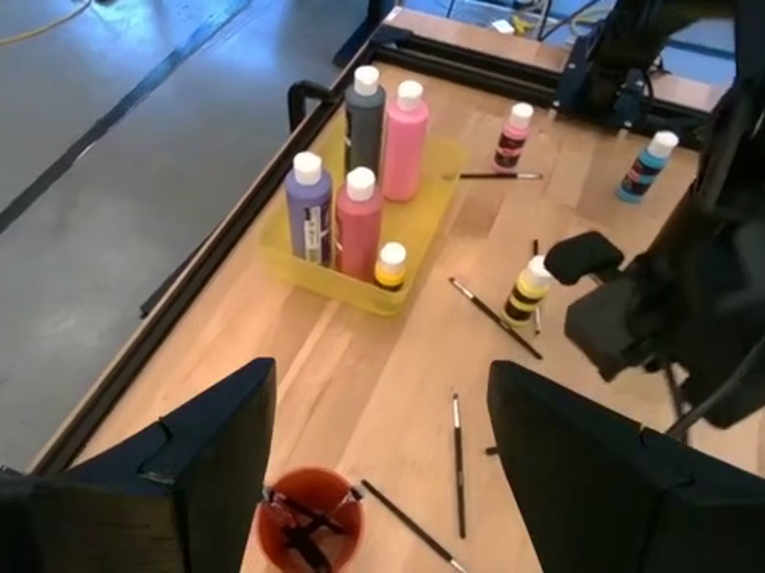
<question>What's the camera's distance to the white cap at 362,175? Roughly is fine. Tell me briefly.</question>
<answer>The camera is separated from the white cap at 362,175 by 504 millimeters.</answer>
